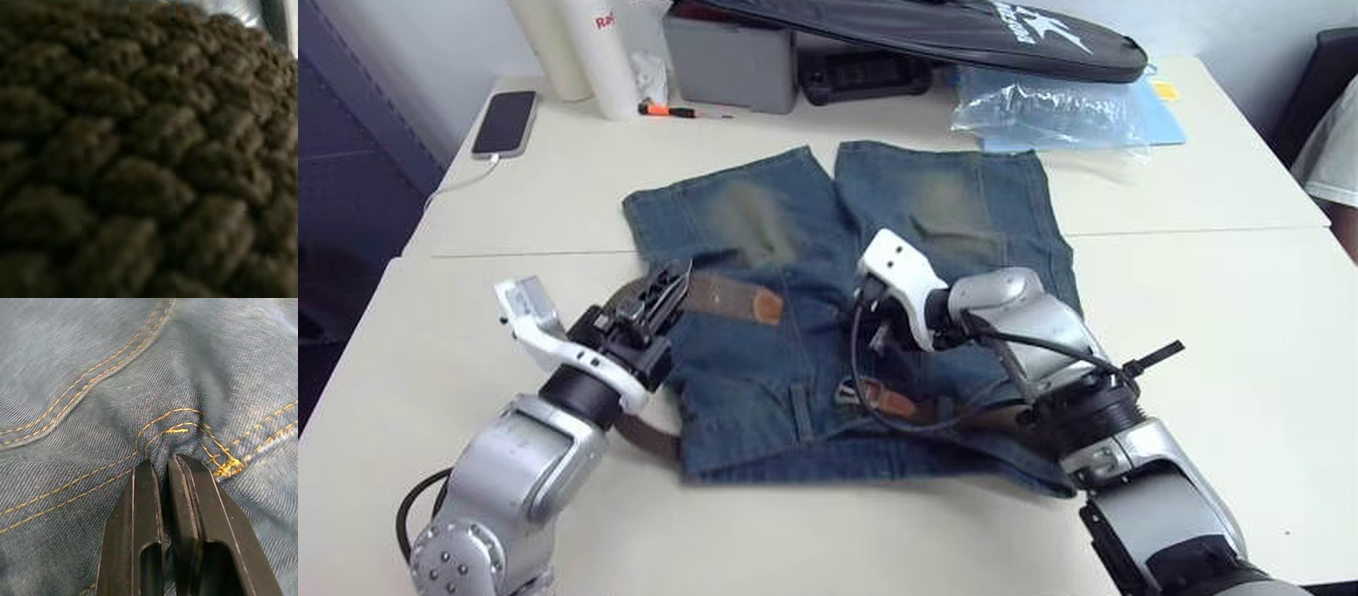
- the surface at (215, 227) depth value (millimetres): 55
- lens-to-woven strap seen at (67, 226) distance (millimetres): 54
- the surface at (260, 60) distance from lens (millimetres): 67
